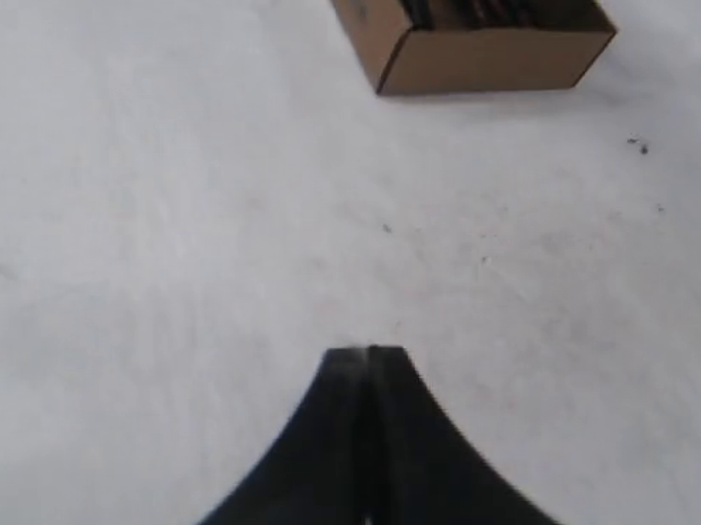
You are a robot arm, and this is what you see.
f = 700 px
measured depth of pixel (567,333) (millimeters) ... 338
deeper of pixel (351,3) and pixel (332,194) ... pixel (351,3)
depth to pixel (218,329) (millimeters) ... 282
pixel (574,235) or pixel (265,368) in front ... pixel (265,368)
